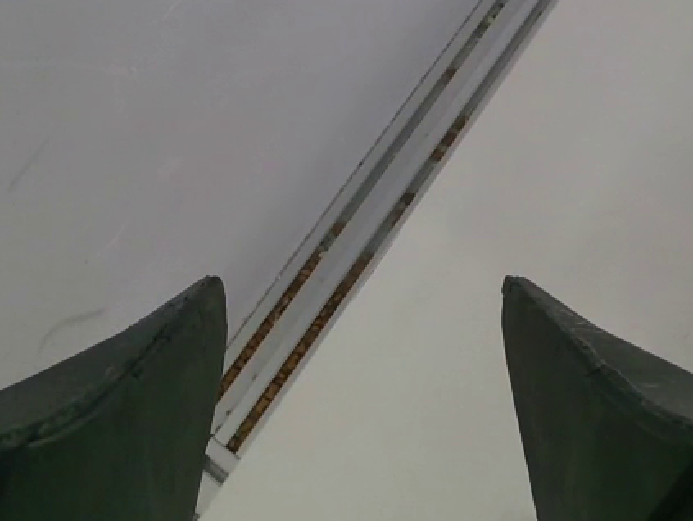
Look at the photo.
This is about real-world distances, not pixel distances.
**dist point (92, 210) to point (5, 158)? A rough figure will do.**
0.05 metres.

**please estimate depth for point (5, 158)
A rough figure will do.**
0.23 metres.

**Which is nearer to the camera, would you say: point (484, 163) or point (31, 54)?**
Point (31, 54).

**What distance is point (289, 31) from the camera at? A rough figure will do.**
0.32 metres.

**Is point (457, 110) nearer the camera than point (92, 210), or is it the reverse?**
Point (92, 210).

